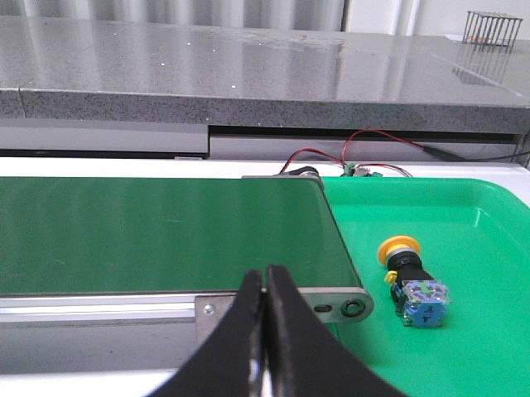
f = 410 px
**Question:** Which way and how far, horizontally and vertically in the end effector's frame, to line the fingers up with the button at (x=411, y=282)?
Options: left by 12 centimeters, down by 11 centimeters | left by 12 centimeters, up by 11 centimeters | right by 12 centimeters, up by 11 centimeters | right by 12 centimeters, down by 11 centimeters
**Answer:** right by 12 centimeters, down by 11 centimeters

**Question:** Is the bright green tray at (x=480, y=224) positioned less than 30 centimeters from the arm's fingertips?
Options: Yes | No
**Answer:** No

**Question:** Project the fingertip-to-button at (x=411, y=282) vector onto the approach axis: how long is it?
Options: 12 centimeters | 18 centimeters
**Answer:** 18 centimeters

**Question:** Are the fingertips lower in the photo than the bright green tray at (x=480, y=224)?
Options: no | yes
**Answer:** yes

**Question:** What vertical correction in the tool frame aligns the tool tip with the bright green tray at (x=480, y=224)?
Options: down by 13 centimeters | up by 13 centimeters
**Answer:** down by 13 centimeters

